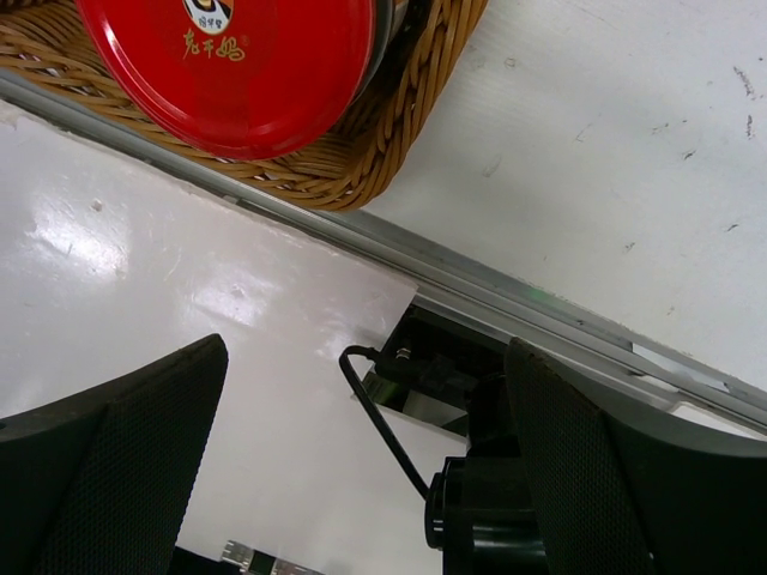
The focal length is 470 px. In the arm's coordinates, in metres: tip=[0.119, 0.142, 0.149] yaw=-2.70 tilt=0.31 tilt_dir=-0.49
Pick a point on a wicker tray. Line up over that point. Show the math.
Wicker tray: at (339, 173)
Where the gripper would land: (422, 174)
Offset right in the image ≈ -0.032 m
Offset up in the image ≈ 0.019 m
Image right, in the arm's axes = (cos(yaw), sin(yaw)) = (cos(-2.70), sin(-2.70)) = (-0.904, -0.427)
Image up, in the arm's axes = (-sin(yaw), cos(yaw)) = (0.427, -0.904)
Move = offset right × image right + offset up × image up = -0.032 × (-0.904, -0.427) + 0.019 × (0.427, -0.904) = (0.037, -0.004) m
Goal = tip + move = (0.119, 0.142) + (0.037, -0.004) = (0.156, 0.138) m
Length of the move = √(0.037² + (-0.004)²) = 0.037 m
Lined up before the move (within 0.02 m)? 0.037 ≥ 0.02, so no
